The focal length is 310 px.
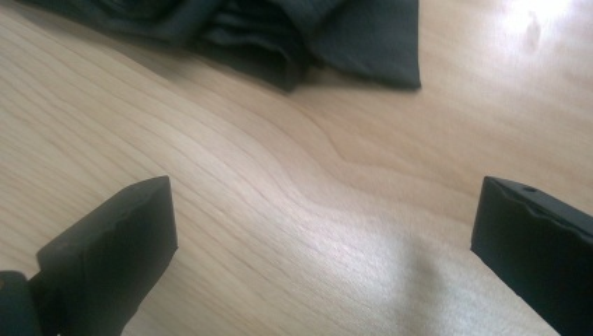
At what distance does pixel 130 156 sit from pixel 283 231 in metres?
0.079

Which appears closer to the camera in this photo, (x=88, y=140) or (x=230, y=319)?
(x=230, y=319)

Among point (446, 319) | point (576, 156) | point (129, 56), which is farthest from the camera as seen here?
point (129, 56)

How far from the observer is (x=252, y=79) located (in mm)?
161

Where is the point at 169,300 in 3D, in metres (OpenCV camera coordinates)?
(-0.046, 0.048, 0.110)

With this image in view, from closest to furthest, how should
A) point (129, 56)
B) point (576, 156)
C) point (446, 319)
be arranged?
point (446, 319) < point (576, 156) < point (129, 56)

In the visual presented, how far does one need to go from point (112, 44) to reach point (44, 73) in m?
0.039

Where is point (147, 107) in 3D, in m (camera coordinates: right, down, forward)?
(-0.075, -0.031, 0.153)

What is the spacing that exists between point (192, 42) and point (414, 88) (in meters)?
0.125

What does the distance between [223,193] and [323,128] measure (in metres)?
0.056

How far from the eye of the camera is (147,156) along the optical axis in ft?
0.456

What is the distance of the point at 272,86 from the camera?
159mm

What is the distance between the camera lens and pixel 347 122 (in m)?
0.147

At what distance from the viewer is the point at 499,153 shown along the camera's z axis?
137 mm

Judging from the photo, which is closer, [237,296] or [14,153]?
[237,296]

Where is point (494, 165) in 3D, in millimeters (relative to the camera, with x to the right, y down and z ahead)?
(88, -1, 134)

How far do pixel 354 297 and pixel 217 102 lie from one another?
110 mm

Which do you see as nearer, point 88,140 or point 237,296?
point 237,296

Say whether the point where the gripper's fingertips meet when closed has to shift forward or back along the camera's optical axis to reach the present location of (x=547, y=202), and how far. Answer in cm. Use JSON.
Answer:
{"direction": "back", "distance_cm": 4.2}

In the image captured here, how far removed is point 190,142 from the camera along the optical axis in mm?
142

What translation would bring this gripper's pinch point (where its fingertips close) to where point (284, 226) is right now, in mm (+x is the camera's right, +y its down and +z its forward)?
(-13, 17, 10)

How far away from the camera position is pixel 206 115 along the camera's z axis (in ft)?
0.492

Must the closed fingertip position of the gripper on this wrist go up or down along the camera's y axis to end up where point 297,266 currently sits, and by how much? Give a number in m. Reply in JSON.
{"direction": "down", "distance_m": 0.031}

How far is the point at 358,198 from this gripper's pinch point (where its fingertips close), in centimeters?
2.4

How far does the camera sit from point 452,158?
13.6 cm

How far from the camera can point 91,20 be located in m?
0.181

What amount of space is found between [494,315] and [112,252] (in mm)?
121
